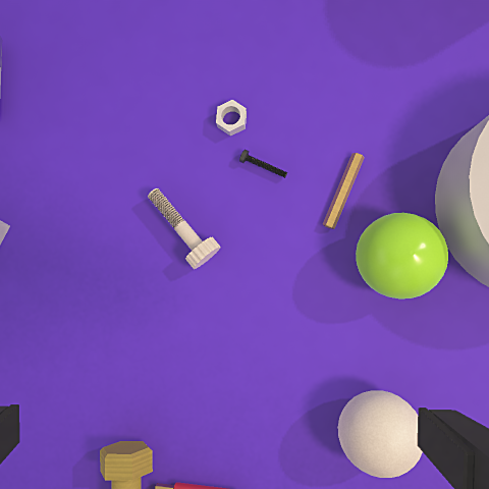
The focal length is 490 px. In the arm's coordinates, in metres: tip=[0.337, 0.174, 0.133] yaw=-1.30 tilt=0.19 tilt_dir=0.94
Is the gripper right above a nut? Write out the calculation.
Nut: pixel (229, 108)
Where the gripper would land: (250, 349)
Error right in the picture ≈ -0.011 m
Error up in the picture ≈ 0.136 m
Picture right, in the arm's axes = (cos(yaw), sin(yaw)) = (cos(-1.30), sin(-1.30)) = (0.267, -0.964)
Picture up, in the arm's axes = (-sin(yaw), cos(yaw)) = (0.964, 0.267)
Move = error right · picture right + error up · picture up = -0.011 · (0.267, -0.964) + 0.136 · (0.964, 0.267) = (0.128, 0.047) m
Target = tip + move = (0.337, 0.174) + (0.128, 0.047) = (0.465, 0.221) m
Length of the move = √(0.128² + 0.047²) = 0.136 m
Lined up (within 0.02 m)? 0.136 ≥ 0.02, so no
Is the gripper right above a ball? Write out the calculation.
Ball: pixel (380, 434)
Where the gripper would land: (250, 349)
Error right in the picture ≈ 0.061 m
Error up in the picture ≈ -0.031 m
Picture right, in the arm's axes = (cos(yaw), sin(yaw)) = (cos(-1.30), sin(-1.30)) = (0.267, -0.964)
Picture up, in the arm's axes = (-sin(yaw), cos(yaw)) = (0.964, 0.267)
Move = error right · picture right + error up · picture up = 0.061 · (0.267, -0.964) + (-0.031) · (0.964, 0.267) = (-0.014, -0.067) m
Target = tip + move = (0.337, 0.174) + (-0.014, -0.067) = (0.323, 0.107) m
Length of the move = √((-0.014)² + (-0.067)²) = 0.068 m
Lined up (within 0.02 m)? 0.068 ≥ 0.02, so no
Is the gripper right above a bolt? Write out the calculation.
Bolt: pixel (184, 231)
Where the gripper would land: (250, 349)
Error right in the picture ≈ -0.035 m
Error up in the picture ≈ 0.065 m
Picture right, in the arm's axes = (cos(yaw), sin(yaw)) = (cos(-1.30), sin(-1.30)) = (0.267, -0.964)
Picture up, in the arm's axes = (-sin(yaw), cos(yaw)) = (0.964, 0.267)
Move = error right · picture right + error up · picture up = -0.035 · (0.267, -0.964) + 0.065 · (0.964, 0.267) = (0.053, 0.051) m
Target = tip + move = (0.337, 0.174) + (0.053, 0.051) = (0.390, 0.225) m
Length of the move = √(0.053² + 0.051²) = 0.074 m
Lined up (within 0.02 m)? 0.074 ≥ 0.02, so no
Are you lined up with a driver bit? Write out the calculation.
Driver bit: pixel (343, 191)
Where the gripper would land: (250, 349)
Error right in the picture ≈ 0.051 m
Error up in the picture ≈ 0.087 m
Picture right, in the arm's axes = (cos(yaw), sin(yaw)) = (cos(-1.30), sin(-1.30)) = (0.267, -0.964)
Picture up, in the arm's axes = (-sin(yaw), cos(yaw)) = (0.964, 0.267)
Move = error right · picture right + error up · picture up = 0.051 · (0.267, -0.964) + 0.087 · (0.964, 0.267) = (0.097, -0.026) m
Target = tip + move = (0.337, 0.174) + (0.097, -0.026) = (0.434, 0.148) m
Length of the move = √(0.097² + (-0.026)²) = 0.100 m
Lined up (within 0.02 m)? 0.100 ≥ 0.02, so no
